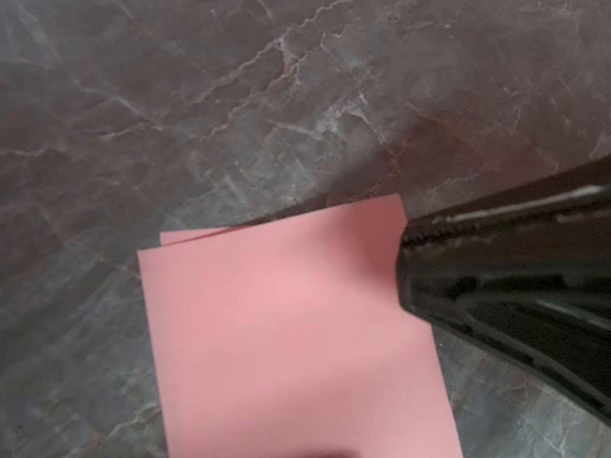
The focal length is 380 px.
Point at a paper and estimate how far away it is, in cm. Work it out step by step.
Position in the image: (303, 393)
Opposite edges: (169, 455), (449, 407)
Span in the image = sqrt((449 - 169)^2 + (455 - 407)^2) = 284 px
True span ≈ 7.6 cm
Distance = focal length * true span / span in the image = 380 * 7.6 / 284 = 10.2 cm
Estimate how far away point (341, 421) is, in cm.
10.3
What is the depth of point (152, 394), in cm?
9.1
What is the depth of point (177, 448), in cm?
9.0
